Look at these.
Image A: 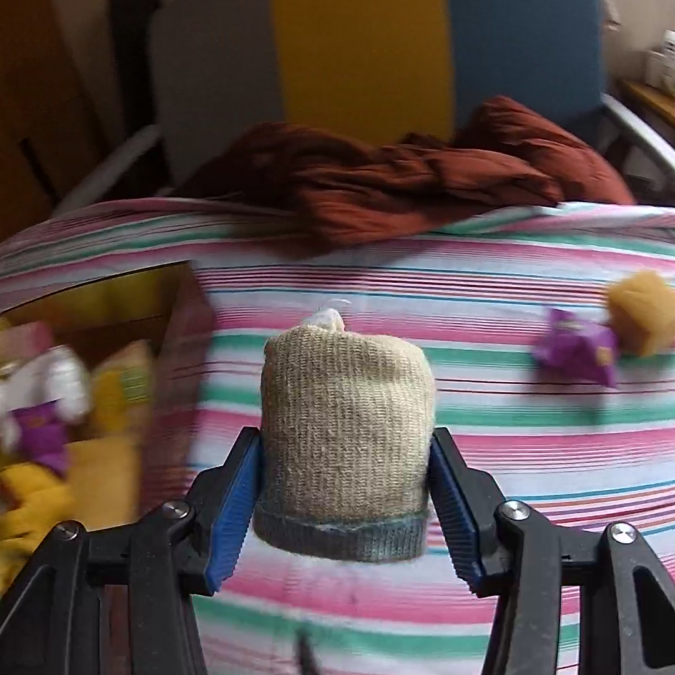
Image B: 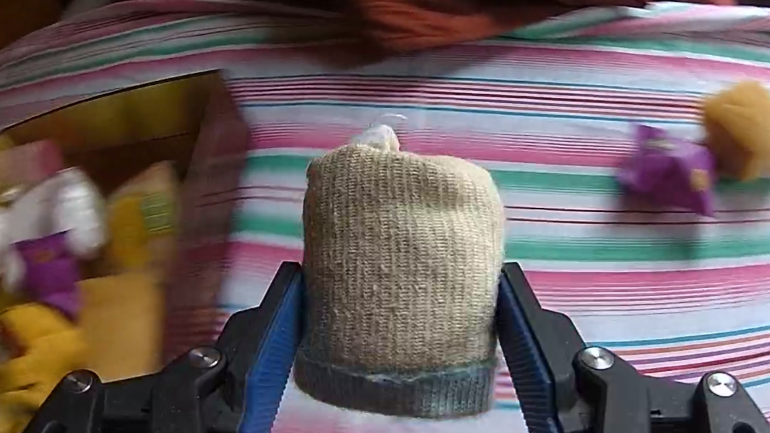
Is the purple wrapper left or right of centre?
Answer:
right
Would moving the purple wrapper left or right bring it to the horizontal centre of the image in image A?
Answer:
left
